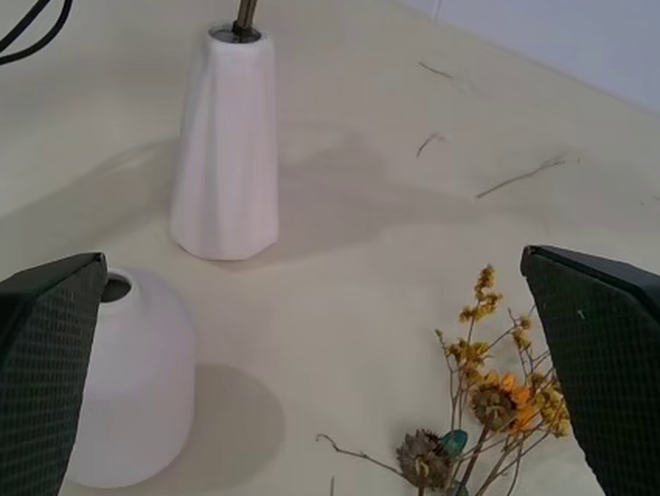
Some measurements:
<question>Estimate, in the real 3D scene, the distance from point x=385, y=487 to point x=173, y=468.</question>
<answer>The real-world distance between point x=385, y=487 and point x=173, y=468 is approximately 4.1 inches.</answer>
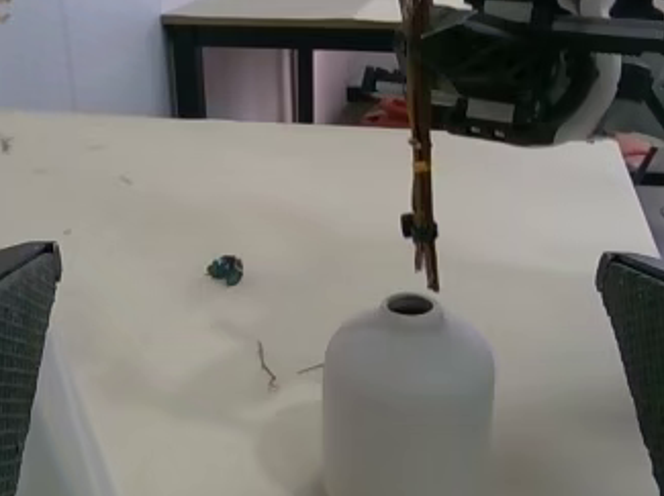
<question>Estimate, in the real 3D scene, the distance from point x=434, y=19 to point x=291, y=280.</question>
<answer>The real-world distance between point x=434, y=19 and point x=291, y=280 is approximately 10.9 inches.</answer>
